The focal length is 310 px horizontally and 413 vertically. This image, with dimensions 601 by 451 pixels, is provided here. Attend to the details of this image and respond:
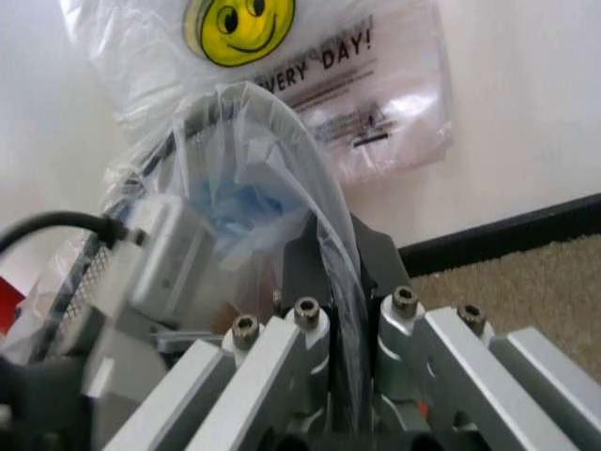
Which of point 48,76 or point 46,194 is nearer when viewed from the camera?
point 48,76

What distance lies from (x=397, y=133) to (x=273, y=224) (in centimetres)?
21.7

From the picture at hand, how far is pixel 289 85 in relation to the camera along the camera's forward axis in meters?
0.331

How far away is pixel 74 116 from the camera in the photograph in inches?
17.10

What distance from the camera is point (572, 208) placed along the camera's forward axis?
0.383 m

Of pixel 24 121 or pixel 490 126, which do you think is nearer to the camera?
pixel 490 126

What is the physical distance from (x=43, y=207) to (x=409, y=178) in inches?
24.78

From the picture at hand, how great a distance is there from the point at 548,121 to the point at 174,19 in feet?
1.359

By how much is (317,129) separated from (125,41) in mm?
213

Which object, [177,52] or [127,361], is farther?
[177,52]

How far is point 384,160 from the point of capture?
0.332 m

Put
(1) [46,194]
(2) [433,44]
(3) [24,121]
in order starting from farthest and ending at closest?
(1) [46,194]
(3) [24,121]
(2) [433,44]

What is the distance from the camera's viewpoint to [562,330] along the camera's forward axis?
0.362 metres

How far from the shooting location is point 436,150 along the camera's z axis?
0.308 meters

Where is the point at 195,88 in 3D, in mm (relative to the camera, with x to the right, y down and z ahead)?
(-113, -116, 339)

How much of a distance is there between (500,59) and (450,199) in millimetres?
141

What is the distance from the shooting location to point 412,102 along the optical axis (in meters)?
0.300

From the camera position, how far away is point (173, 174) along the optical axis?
6.74 inches

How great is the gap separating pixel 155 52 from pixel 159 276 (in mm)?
262

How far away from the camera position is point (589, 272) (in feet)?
1.239

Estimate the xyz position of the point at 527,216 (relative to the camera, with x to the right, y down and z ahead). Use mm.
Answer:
(307, -11, 402)

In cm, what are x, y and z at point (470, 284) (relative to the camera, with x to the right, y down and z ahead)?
(25.2, 6.1, 44.2)

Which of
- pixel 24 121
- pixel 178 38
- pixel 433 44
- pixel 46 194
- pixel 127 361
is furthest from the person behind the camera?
pixel 46 194
